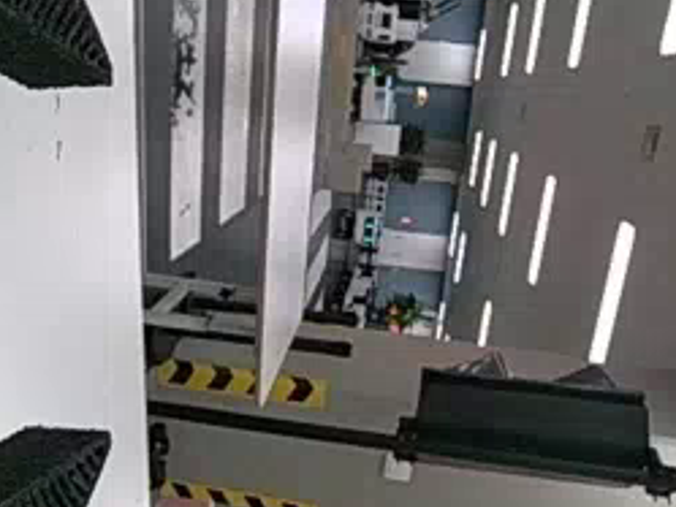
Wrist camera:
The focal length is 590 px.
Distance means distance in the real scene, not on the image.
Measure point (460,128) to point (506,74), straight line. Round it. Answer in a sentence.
The Euclidean distance from point (460,128) to point (506,74) measures 260 cm.
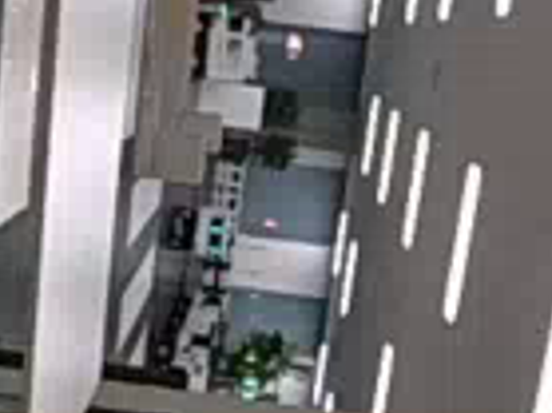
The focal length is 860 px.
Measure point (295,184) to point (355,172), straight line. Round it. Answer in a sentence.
The Euclidean distance from point (295,184) to point (355,172) measures 79 cm.
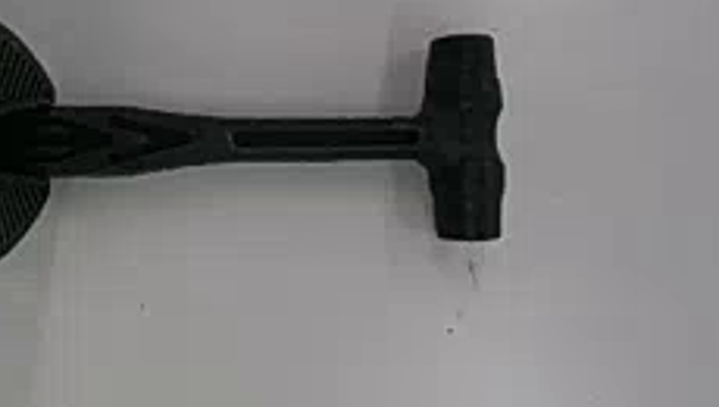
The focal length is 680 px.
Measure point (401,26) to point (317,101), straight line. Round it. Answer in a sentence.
The Euclidean distance from point (401,26) to point (317,101) measures 4 cm.
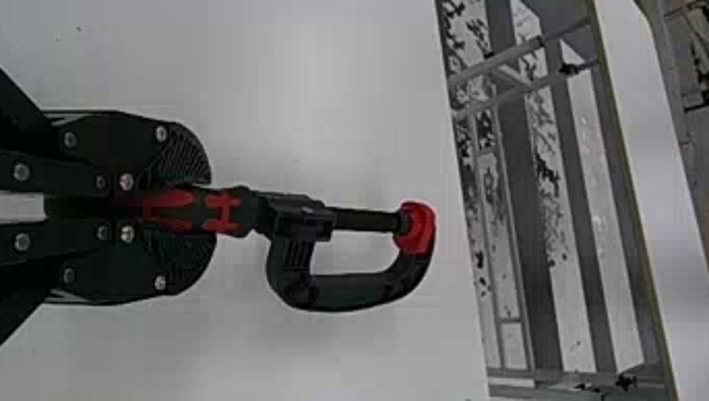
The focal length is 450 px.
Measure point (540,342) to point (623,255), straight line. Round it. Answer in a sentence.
The Euclidean distance from point (540,342) to point (623,255) measures 154 cm.
